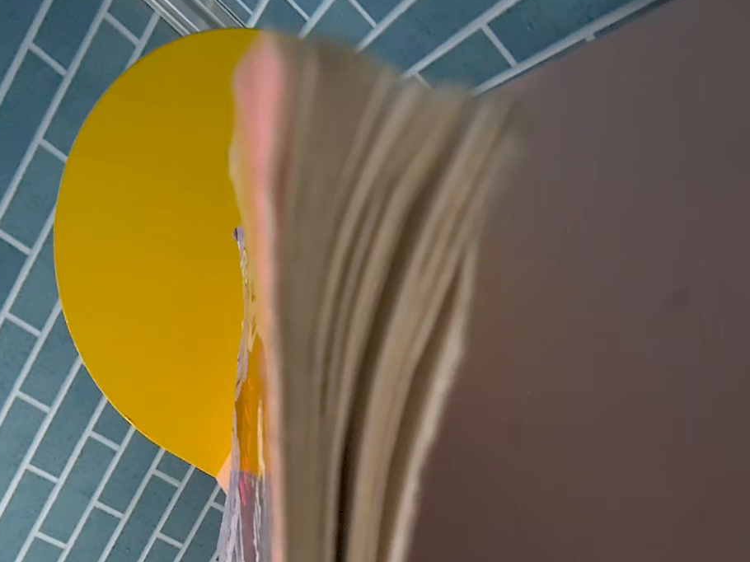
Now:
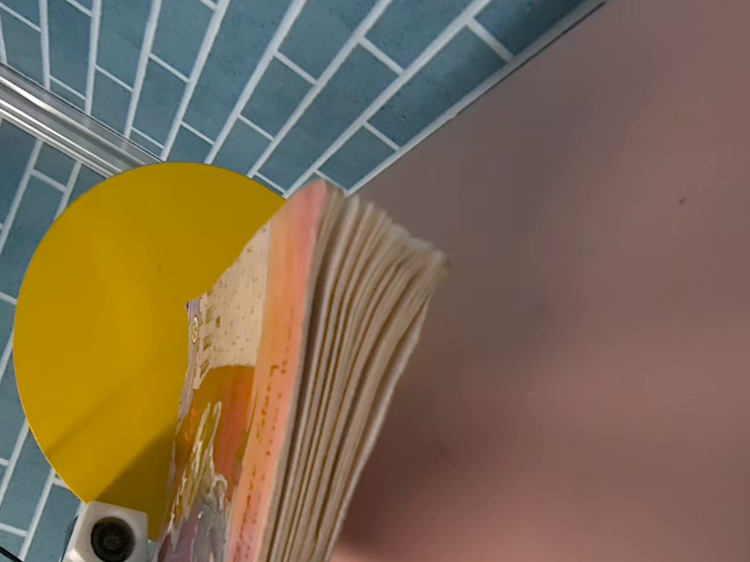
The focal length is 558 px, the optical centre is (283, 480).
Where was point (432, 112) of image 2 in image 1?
[565, 27]
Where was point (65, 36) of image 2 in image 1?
out of view
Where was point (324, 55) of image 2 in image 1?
out of view
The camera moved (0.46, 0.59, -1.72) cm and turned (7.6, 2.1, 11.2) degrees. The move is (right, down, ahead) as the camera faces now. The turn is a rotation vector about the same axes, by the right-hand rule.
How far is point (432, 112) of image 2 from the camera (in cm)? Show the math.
In image 1: (565, 27)
Lens distortion: small, but non-square pixels can throw off triangulation
Depth by eye: about 39.9 cm
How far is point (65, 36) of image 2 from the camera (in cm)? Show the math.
In image 1: out of view, so can't triangulate
Depth by eye: about 47.4 cm
